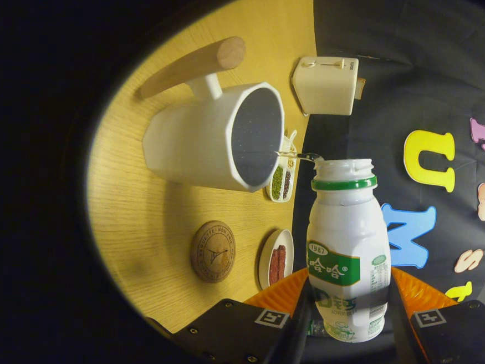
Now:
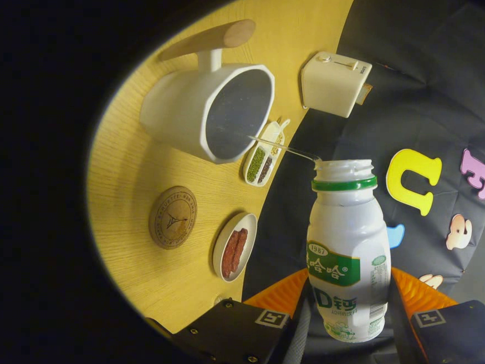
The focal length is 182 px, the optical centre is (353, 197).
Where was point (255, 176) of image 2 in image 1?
[279, 193]
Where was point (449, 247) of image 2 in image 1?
[482, 218]
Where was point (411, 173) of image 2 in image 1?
[426, 153]
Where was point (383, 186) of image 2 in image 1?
[402, 171]
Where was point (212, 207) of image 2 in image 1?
[247, 232]
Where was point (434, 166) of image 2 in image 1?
[446, 141]
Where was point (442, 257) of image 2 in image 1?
[477, 230]
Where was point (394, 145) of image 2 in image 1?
[403, 130]
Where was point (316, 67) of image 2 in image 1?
[305, 74]
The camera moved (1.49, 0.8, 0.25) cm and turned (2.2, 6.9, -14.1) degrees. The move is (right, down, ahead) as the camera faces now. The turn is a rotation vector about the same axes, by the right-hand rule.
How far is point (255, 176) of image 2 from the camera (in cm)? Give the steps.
Same point in image 1: (279, 193)
Lens distortion: too large to triangulate
Estimated depth ≈ 34.1 cm
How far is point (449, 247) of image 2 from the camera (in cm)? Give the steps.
Same point in image 1: (482, 218)
Lens distortion: too large to triangulate
Estimated depth ≈ 68.5 cm
